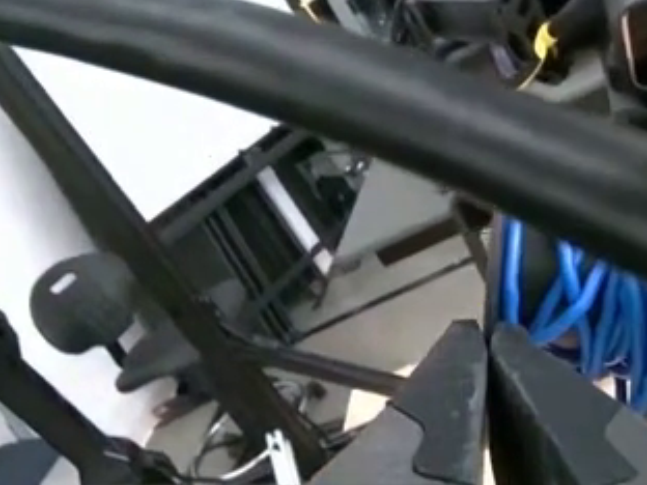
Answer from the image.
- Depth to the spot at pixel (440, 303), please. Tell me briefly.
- The camera is 280 cm from the spot at pixel (440, 303).
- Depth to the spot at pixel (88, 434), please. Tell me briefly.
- The camera is 94 cm from the spot at pixel (88, 434).
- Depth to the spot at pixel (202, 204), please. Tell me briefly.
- The camera is 295 cm from the spot at pixel (202, 204).
